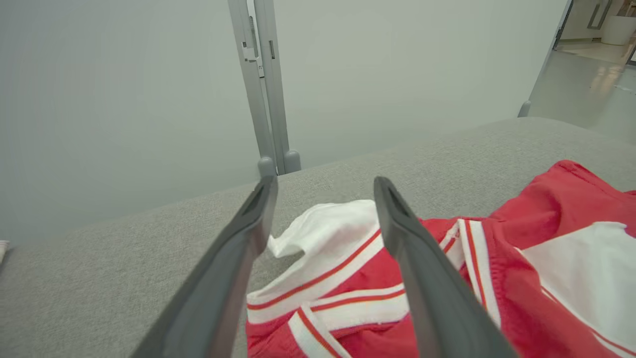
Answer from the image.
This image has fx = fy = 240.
What's the camera depth reading for the surface at (239, 138)?
565 mm.
What's the depth of the garment at (561, 198) in this frame?
230 mm.
Depth-wise, the surface at (337, 26) or the surface at (371, 101): which comes first?
The surface at (337, 26).
